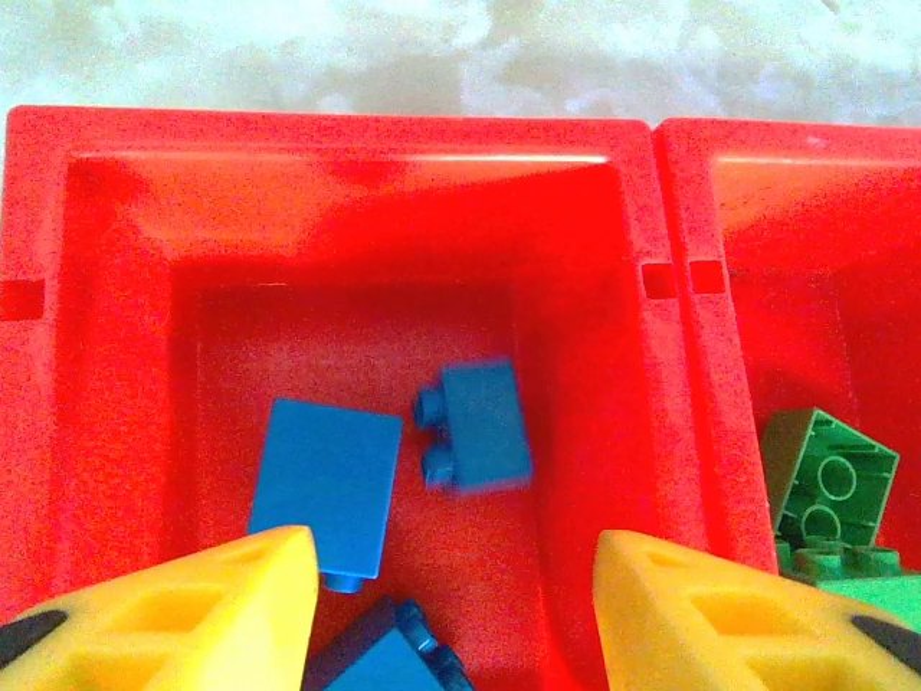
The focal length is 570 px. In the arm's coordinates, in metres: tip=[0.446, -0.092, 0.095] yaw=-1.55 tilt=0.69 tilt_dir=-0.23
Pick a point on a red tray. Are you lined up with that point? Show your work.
Red tray: pixel (206, 265)
Spot straight below the gripper: (403, 520)
Gap right in the picture ≈ -0.057 m
Gap up in the picture ≈ 0.067 m
Picture right, in the arm's axes = (cos(yaw), sin(yaw)) = (cos(-1.55), sin(-1.55)) = (0.021, -1.000)
Picture up, in the arm's axes = (-sin(yaw), cos(yaw)) = (1.000, 0.021)
Move = gap right · picture right + gap up · picture up = -0.057 · (0.021, -1.000) + 0.067 · (1.000, 0.021) = (0.066, 0.058) m
Goal = tip + move = (0.446, -0.092) + (0.066, 0.058) = (0.512, -0.034) m
Distance to move = √(0.066² + 0.058²) = 0.088 m
Lined up (within 0.02 m)? 0.088 ≥ 0.02, so no
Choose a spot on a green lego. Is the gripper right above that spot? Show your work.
Green lego: pixel (829, 475)
Spot straight below the gripper: (403, 520)
Gap right in the picture ≈ 0.130 m
Gap up in the picture ≈ 0.013 m
Picture right, in the arm's axes = (cos(yaw), sin(yaw)) = (cos(-1.55), sin(-1.55)) = (0.021, -1.000)
Picture up, in the arm's axes = (-sin(yaw), cos(yaw)) = (1.000, 0.021)
Move = gap right · picture right + gap up · picture up = 0.130 · (0.021, -1.000) + 0.013 · (1.000, 0.021) = (0.016, -0.130) m
Goal = tip + move = (0.446, -0.092) + (0.016, -0.130) = (0.462, -0.222) m
Distance to move = √(0.016² + (-0.130)²) = 0.131 m
Lined up (within 0.02 m)? 0.131 ≥ 0.02, so no
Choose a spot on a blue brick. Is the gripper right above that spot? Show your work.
Blue brick: pixel (327, 471)
Spot straight below the gripper: (403, 520)
Gap right in the picture ≈ -0.022 m
Gap up in the picture ≈ 0.014 m
Picture right, in the arm's axes = (cos(yaw), sin(yaw)) = (cos(-1.55), sin(-1.55)) = (0.021, -1.000)
Picture up, in the arm's axes = (-sin(yaw), cos(yaw)) = (1.000, 0.021)
Move = gap right · picture right + gap up · picture up = -0.022 · (0.021, -1.000) + 0.014 · (1.000, 0.021) = (0.014, 0.022) m
Goal = tip + move = (0.446, -0.092) + (0.014, 0.022) = (0.460, -0.070) m
Distance to move = √(0.014² + 0.022²) = 0.026 m
Lined up (within 0.02 m)? 0.026 ≥ 0.02, so no
